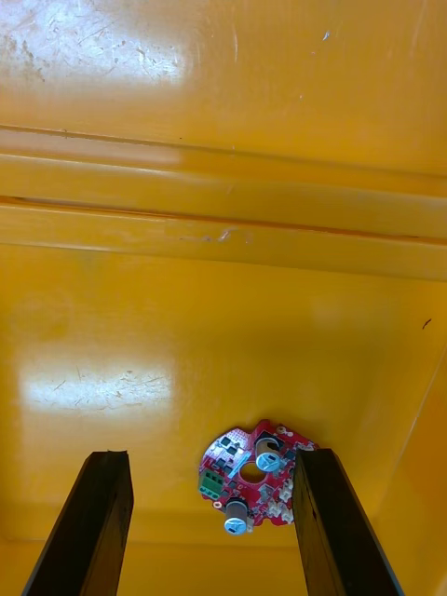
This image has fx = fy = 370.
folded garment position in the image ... no folded garment in view
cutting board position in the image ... not visible
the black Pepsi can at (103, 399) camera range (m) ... can't see any black Pepsi can
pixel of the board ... (250, 475)
